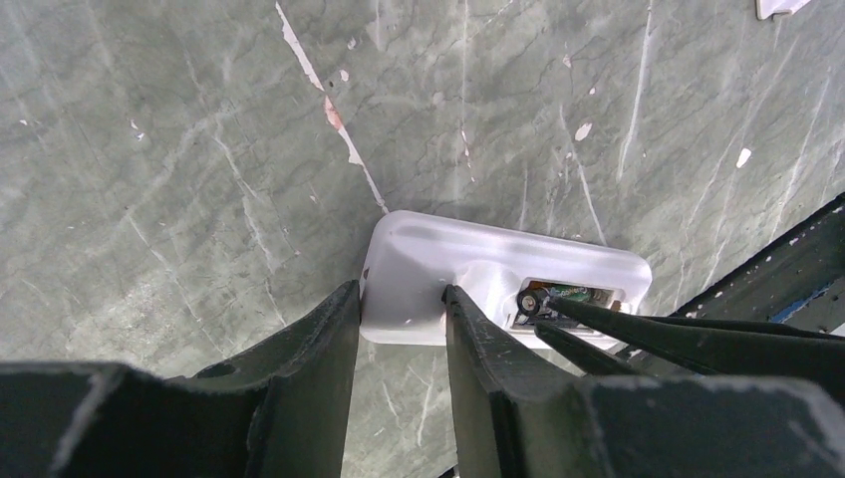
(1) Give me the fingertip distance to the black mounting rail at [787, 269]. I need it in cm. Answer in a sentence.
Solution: The distance from the fingertips to the black mounting rail at [787, 269] is 26.9 cm.
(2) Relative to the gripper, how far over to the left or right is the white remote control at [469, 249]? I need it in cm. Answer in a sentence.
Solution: Centering the tool tip on the white remote control at [469, 249] calls for a sideways translation of 2.3 cm to the right.
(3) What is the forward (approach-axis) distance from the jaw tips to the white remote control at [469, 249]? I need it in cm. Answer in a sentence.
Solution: Projected onto the approach axis, the distance from the fingertips to the white remote control at [469, 249] comes to 1.3 cm.
